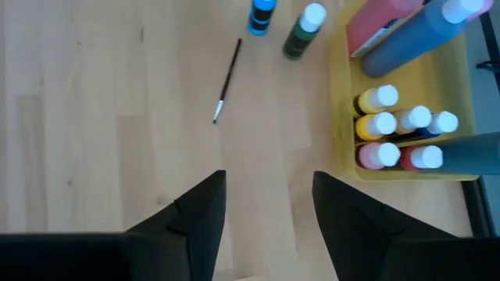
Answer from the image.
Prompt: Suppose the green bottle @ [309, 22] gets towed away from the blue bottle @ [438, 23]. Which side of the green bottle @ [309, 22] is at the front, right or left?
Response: left

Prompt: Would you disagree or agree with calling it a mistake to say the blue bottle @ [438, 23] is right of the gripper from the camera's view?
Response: disagree

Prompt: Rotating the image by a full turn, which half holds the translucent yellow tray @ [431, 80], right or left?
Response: right

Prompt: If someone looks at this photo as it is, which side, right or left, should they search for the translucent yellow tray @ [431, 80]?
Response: right

